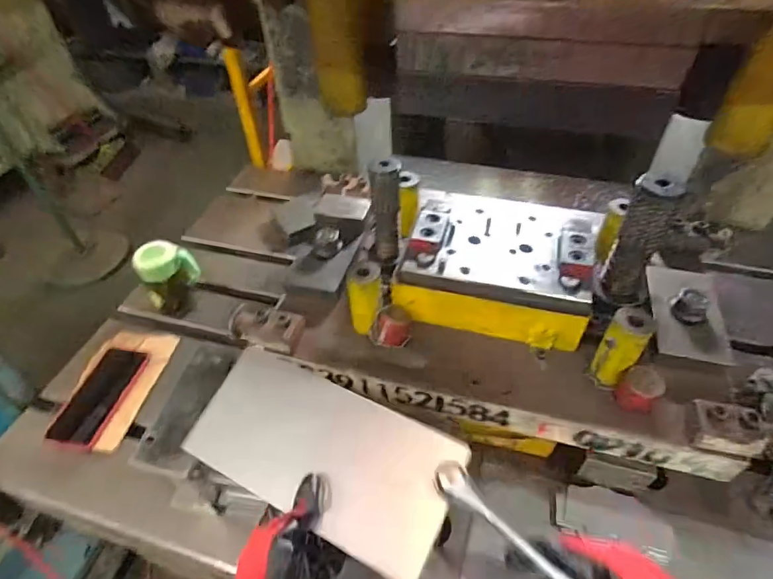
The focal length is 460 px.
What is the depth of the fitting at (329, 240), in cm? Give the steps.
Edge pixels: (327, 226), (327, 259)
Physical size: about 4.8 cm
Apparent size = 259 - 226 = 33 px
Depth = focal length * physical size / apparent size = 460 * 4.8 / 33 = 66.9 cm
